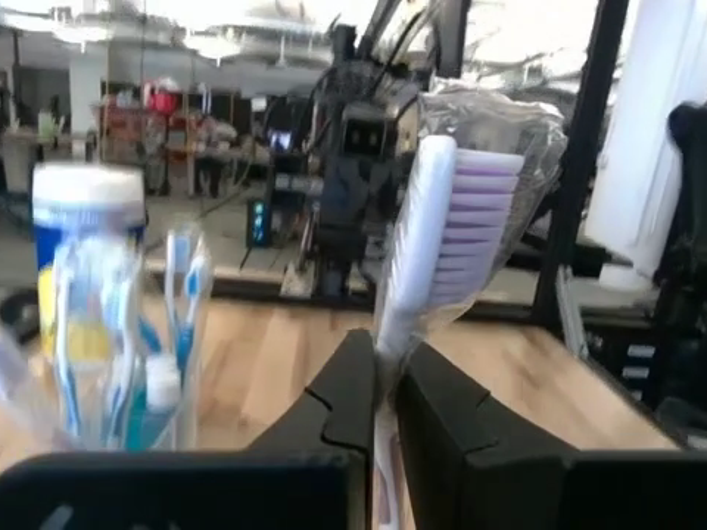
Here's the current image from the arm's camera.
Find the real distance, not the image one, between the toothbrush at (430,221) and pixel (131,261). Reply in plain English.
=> The toothbrush at (430,221) and pixel (131,261) sit about 7.6 inches from each other.
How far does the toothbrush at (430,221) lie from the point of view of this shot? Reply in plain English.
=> The estimated depth of the toothbrush at (430,221) from the camera is 3.2 inches.
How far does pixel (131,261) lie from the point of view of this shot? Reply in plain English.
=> Pixel (131,261) has a depth from the camera of 9.0 inches.
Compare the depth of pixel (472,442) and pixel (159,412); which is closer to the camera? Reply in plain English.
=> For pixel (472,442) versus pixel (159,412), closer to the camera is pixel (472,442).
